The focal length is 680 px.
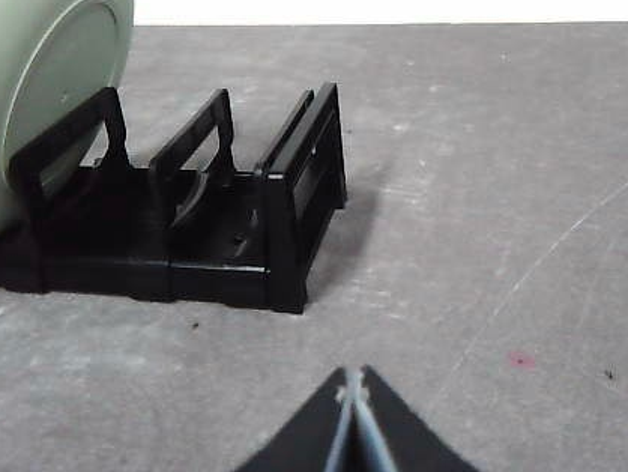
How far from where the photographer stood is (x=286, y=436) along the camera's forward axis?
0.323 ft

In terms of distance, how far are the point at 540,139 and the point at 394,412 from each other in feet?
1.37

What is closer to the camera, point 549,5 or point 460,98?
point 460,98

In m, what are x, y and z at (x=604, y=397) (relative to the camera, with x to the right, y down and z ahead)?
(0.121, 0.067, 0.275)

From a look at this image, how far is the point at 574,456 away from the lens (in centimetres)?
25.3

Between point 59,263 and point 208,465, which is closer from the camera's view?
point 208,465

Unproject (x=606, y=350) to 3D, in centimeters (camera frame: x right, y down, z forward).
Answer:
(13.1, 5.2, 29.7)

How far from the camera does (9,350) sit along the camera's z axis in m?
0.34

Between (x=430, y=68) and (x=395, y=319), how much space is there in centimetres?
35.8

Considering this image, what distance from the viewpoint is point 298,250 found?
1.089ft

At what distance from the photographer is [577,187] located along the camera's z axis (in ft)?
1.38

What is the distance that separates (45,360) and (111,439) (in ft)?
0.23

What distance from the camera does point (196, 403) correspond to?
0.979 feet

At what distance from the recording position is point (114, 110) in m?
0.43

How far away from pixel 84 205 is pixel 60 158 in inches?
1.31

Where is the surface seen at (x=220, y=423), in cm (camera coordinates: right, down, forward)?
(-4.0, 7.9, 28.7)

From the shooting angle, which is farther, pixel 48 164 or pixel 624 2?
pixel 624 2

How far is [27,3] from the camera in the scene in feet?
1.00

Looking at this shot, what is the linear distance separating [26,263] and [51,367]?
0.07 metres

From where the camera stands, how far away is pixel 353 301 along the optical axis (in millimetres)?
348

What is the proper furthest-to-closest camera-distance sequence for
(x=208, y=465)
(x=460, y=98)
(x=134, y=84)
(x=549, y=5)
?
(x=549, y=5), (x=134, y=84), (x=460, y=98), (x=208, y=465)

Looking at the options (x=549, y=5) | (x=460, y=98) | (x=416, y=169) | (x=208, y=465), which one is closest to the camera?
(x=208, y=465)

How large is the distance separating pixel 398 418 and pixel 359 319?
0.23 m
